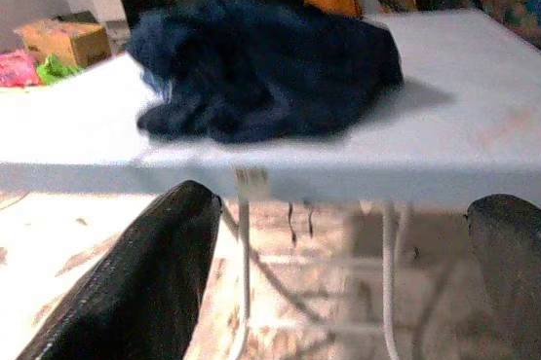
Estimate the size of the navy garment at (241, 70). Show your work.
Actual span ≈ 27.6 cm
Edges: (148, 70), (400, 70)
Span in the image = 400 - 148 = 252 px
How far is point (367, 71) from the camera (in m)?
0.415
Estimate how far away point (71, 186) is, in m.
0.377
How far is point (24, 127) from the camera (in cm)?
45.9
